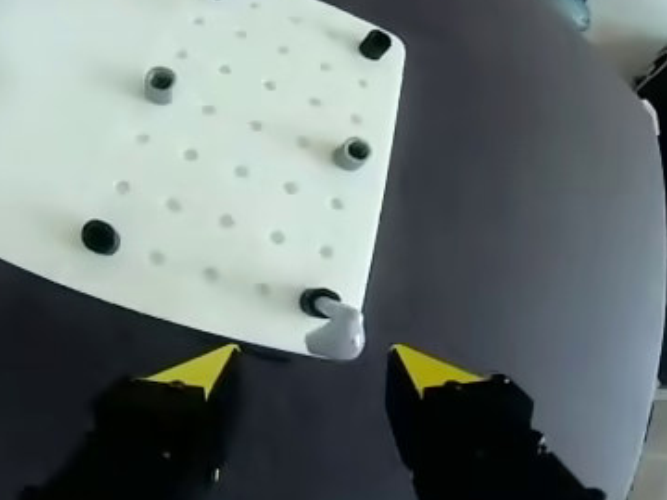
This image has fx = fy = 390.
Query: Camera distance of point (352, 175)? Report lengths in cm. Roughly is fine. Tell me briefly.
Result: Approximately 16 centimeters.
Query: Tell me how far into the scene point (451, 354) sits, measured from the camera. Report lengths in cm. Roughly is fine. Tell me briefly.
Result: I'd say 18 centimeters.
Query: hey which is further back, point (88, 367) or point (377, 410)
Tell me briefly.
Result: Point (377, 410) is deeper.
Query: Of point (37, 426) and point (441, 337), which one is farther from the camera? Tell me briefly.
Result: Point (441, 337), I'd say.
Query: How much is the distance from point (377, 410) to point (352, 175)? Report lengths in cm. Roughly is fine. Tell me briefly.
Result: approx 10 centimeters
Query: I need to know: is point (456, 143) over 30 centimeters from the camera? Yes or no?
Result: No.
